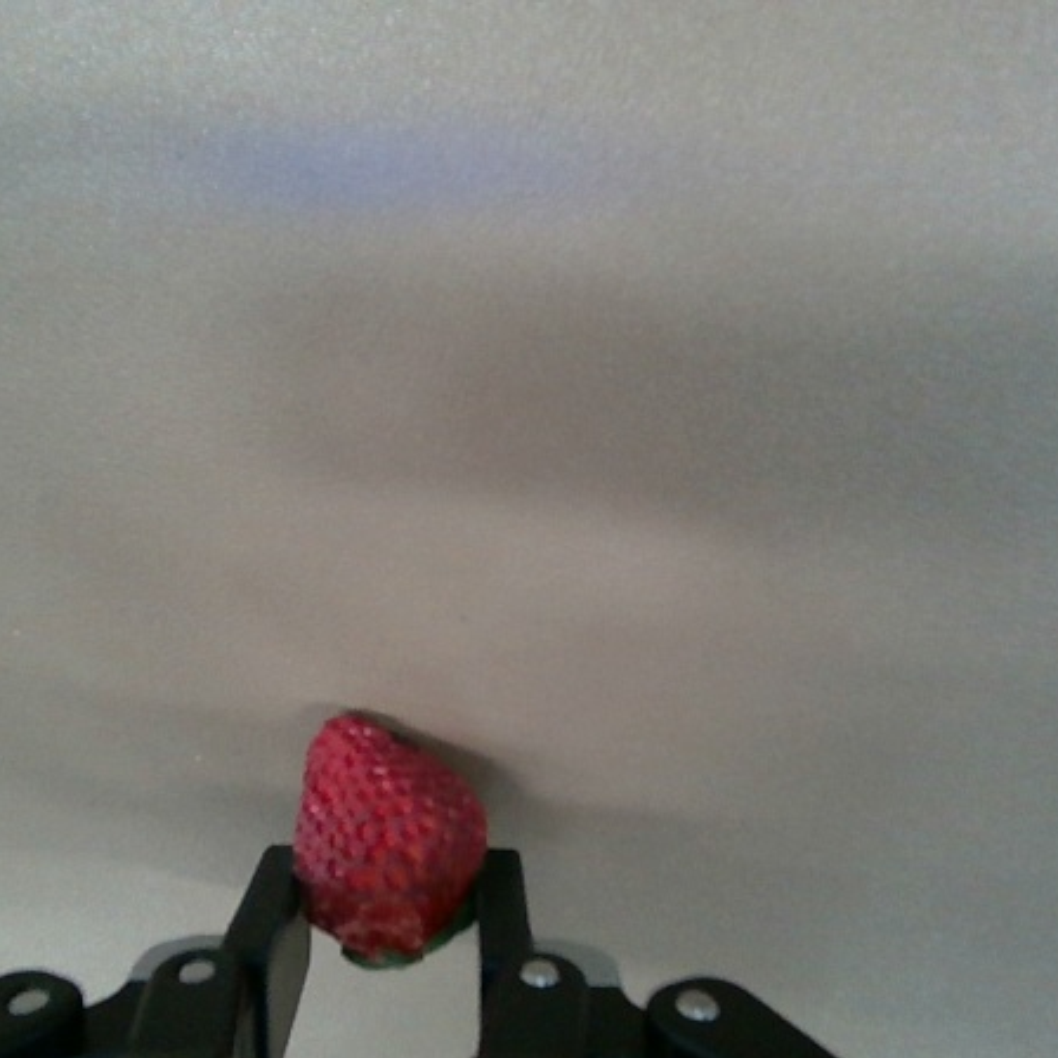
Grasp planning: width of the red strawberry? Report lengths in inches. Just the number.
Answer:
1.2
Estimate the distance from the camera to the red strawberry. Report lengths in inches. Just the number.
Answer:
5.4
